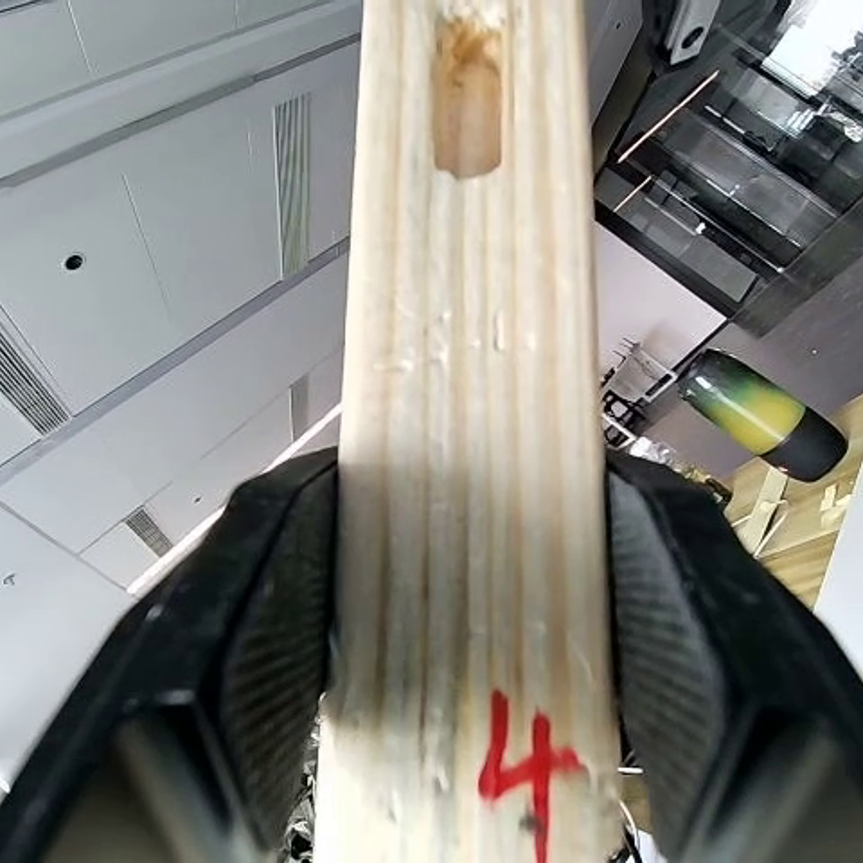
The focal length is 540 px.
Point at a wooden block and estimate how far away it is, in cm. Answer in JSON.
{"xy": [468, 747], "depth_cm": 7.6}
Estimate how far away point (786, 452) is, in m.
0.740
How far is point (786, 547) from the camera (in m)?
0.719
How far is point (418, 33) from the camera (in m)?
0.103
